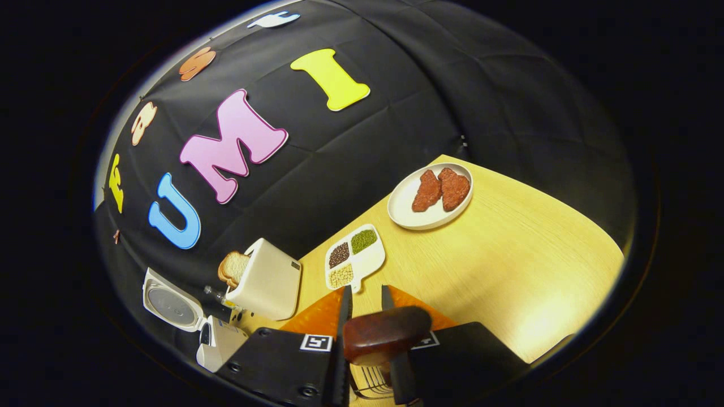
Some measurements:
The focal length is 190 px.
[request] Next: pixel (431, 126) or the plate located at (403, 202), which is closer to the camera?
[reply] the plate located at (403, 202)
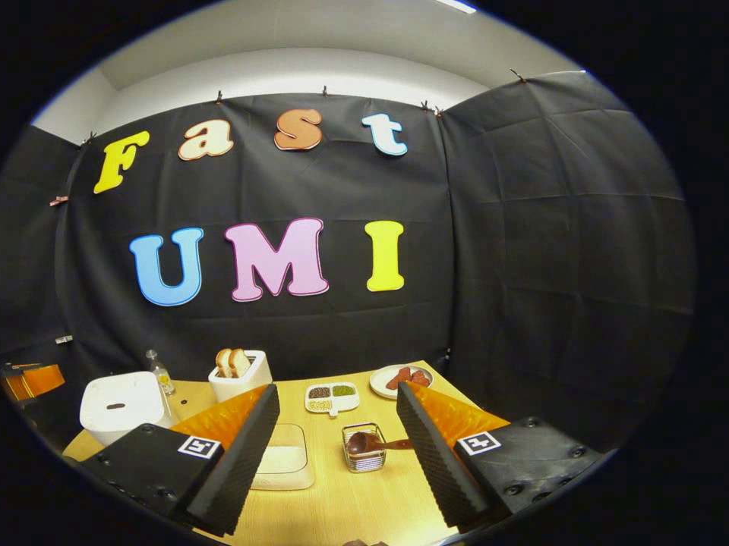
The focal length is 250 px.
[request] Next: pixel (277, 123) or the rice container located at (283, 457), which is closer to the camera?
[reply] the rice container located at (283, 457)
